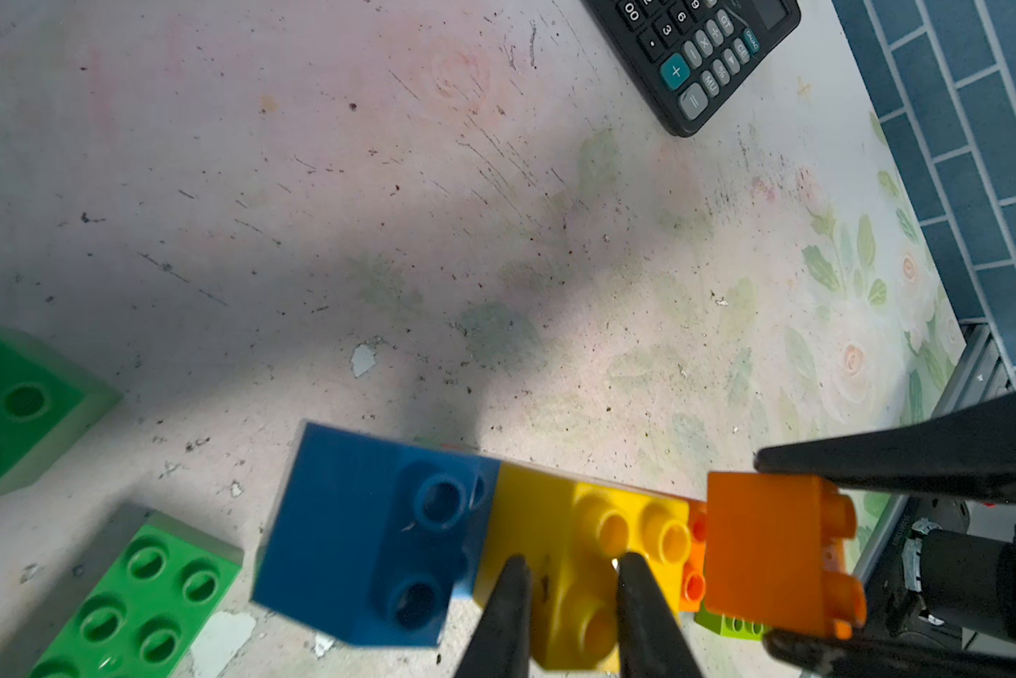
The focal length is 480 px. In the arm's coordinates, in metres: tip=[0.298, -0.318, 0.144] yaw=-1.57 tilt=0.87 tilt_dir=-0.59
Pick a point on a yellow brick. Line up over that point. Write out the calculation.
Yellow brick: at (573, 519)
Going straight down, the gripper lands at: (574, 561)
Error right in the image: about -0.005 m
Error up in the image: about 0.009 m
Image right, in the arm's axes = (cos(yaw), sin(yaw)) = (cos(-1.57), sin(-1.57)) = (0.001, -1.000)
Image up, in the arm's axes = (-sin(yaw), cos(yaw)) = (1.000, 0.001)
Move = error right * image right + error up * image up = -0.005 * (0.001, -1.000) + 0.009 * (1.000, 0.001) = (0.009, 0.005) m
Target = tip + move = (0.298, -0.318) + (0.009, 0.005) = (0.307, -0.313) m
Distance to move = sqrt(0.009^2 + 0.005^2) = 0.010 m
Lined up before moving (within 0.02 m)? 0.010 < 0.02, so yes
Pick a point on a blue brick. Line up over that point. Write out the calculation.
Blue brick: at (349, 535)
Going straight down, the gripper lands at: (574, 561)
Error right in the image: about -0.039 m
Error up in the image: about 0.007 m
Image right, in the arm's axes = (cos(yaw), sin(yaw)) = (cos(-1.57), sin(-1.57)) = (0.001, -1.000)
Image up, in the arm's axes = (-sin(yaw), cos(yaw)) = (1.000, 0.001)
Move = error right * image right + error up * image up = -0.039 * (0.001, -1.000) + 0.007 * (1.000, 0.001) = (0.007, 0.039) m
Target = tip + move = (0.298, -0.318) + (0.007, 0.039) = (0.305, -0.279) m
Distance to move = sqrt(0.007^2 + 0.039^2) = 0.040 m
Lined up before moving (within 0.02 m)? 0.040 >= 0.02, so no
